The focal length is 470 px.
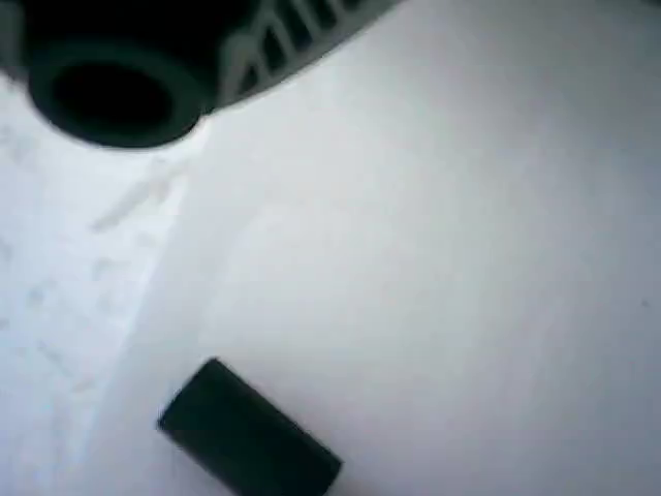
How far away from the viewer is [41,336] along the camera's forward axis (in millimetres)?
232

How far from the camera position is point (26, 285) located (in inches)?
9.04

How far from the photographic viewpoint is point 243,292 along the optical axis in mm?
239

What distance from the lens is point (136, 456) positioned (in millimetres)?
243

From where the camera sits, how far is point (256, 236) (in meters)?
0.237

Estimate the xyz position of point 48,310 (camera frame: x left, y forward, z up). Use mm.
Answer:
(136, 231, -34)

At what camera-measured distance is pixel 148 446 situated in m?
0.243

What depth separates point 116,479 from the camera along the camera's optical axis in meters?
0.244

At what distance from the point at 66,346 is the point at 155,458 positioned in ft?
0.239

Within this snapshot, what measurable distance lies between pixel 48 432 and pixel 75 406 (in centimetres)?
2.0

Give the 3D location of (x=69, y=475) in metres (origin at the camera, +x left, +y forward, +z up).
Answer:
(0.131, 0.241, -0.121)

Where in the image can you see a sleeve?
(114, 125)

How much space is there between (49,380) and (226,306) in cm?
9.5

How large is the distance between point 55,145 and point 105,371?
0.113 meters

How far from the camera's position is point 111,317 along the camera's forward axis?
0.769 feet
